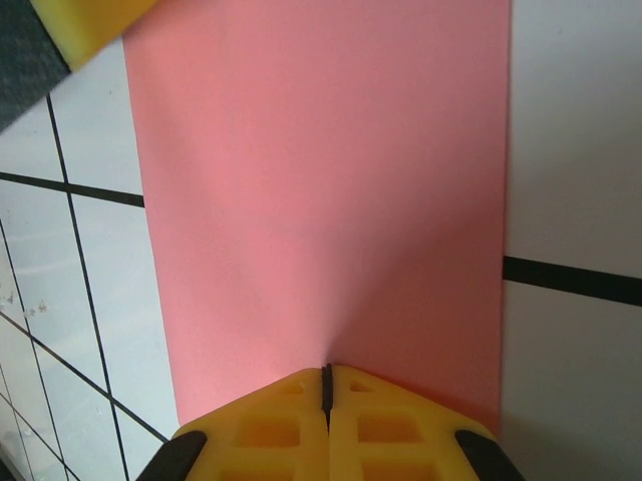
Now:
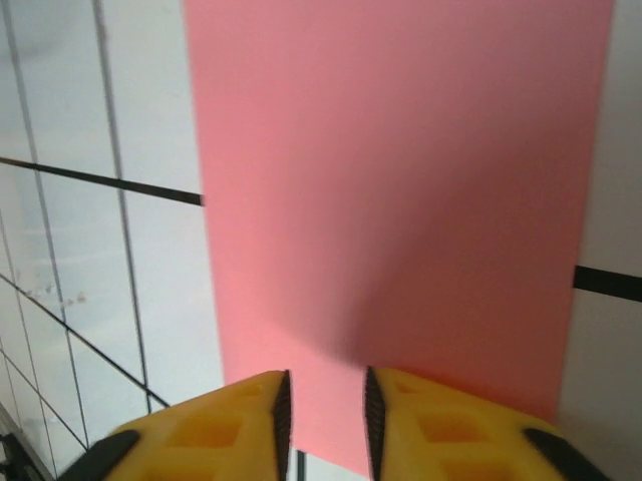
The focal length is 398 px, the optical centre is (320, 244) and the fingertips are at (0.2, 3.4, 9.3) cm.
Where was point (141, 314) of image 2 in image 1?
[99, 322]
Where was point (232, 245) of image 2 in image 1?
[174, 247]
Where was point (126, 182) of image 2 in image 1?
[74, 186]
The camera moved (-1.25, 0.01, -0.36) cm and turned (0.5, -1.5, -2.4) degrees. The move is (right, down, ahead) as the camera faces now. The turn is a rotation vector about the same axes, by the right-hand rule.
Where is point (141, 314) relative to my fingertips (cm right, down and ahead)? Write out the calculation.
Match in image 1: (99, 322)
Lens distortion: small
Corrected for the turn = (99, 322) rotated by (-0.5, 1.5, 2.4) degrees = (109, 315)
Shift in x = 109 - 141 = -32 px
Pixels from centre = 109 - 320 = -211 px
Depth = (focal length * move right - pixels from centre * move ahead) / shift = (398 * (-1.25) - (-211) * (-0.36)) / (-32) = (-497.5 - 75.96) / (-32) = -573.46 / (-32) = 17.9 cm
Right of the camera = (x - centre x) * depth / focal length = (141 - 320) * 17.9 / 398 = -8.1 cm
Down from the camera = (y - centre y) * depth / focal length = (314 - 244) * 17.9 / 398 = 3.1 cm
From the fingertips = (right, down, depth) - fingertips = (-8.1, 3.1, 17.9) - (0.2, 3.4, 9.3) = (-8.3, -0.3, 8.6) cm
Would the fingertips close on that exact spot? no
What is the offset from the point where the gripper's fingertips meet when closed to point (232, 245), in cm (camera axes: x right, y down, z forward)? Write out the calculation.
Match in image 1: (174, 247)
Lens distortion: small
Corrected for the turn = (174, 247) rotated by (-0.5, 1.5, 2.4) degrees = (186, 245)
Shift in x = 186 - 232 = -46 px
Pixels from centre = 186 - 320 = -134 px
Depth = (focal length * move right - pixels from centre * move ahead) / shift = (398 * (-1.25) - (-134) * (-0.36)) / (-46) = (-497.5 - 48.24) / (-46) = -545.74 / (-46) = 11.9 cm
Right of the camera = (x - centre x) * depth / focal length = (232 - 320) * 11.9 / 398 = -2.6 cm
Down from the camera = (y - centre y) * depth / focal length = (245 - 244) * 11.9 / 398 = 0.0 cm
From the fingertips = (right, down, depth) - fingertips = (-2.6, 0.0, 11.9) - (0.2, 3.4, 9.3) = (-2.8, -3.4, 2.6) cm
Would the fingertips close on that exact spot? no
